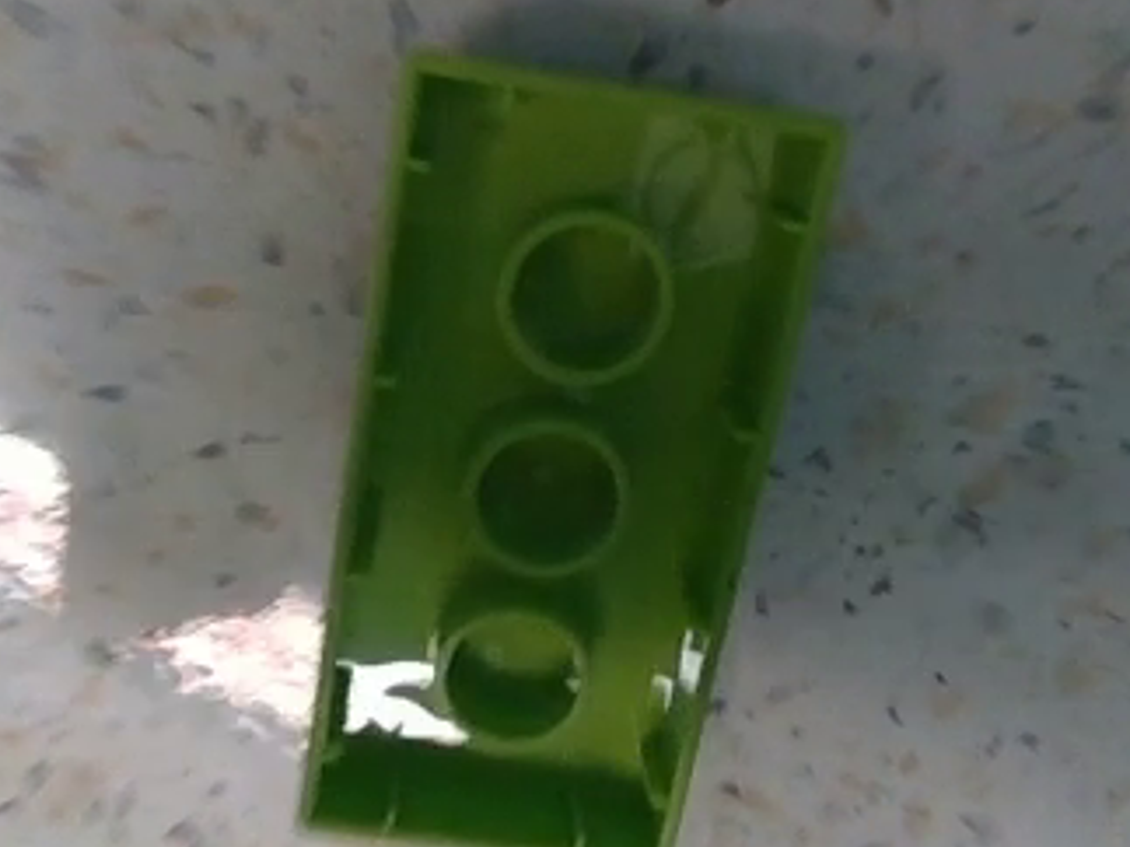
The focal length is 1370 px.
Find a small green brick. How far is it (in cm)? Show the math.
Pixel: (603, 253)
Edge pixels: (354, 437), (755, 502)
Size in pixels = sqrt((755 - 354)^2 + (502 - 437)^2) = 406 px
Actual size ≈ 3.2 cm
Depth = focal length * actual size / size in pixels = 1370 * 3.2 / 406 = 10.8 cm
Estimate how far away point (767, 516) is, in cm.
12.0
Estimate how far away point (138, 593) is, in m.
0.122
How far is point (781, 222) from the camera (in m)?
0.104
